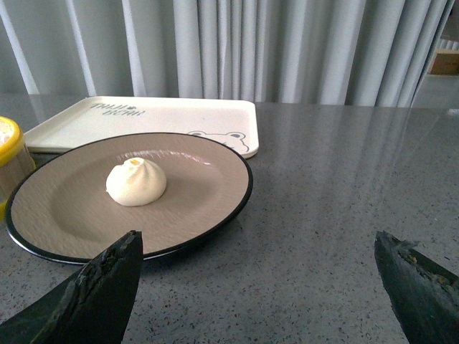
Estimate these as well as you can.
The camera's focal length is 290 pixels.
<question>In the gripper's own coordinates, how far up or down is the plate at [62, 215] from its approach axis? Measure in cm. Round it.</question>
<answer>down 9</answer>
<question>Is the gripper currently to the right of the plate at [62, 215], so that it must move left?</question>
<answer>yes</answer>
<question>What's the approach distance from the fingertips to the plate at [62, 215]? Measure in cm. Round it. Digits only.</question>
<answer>13</answer>
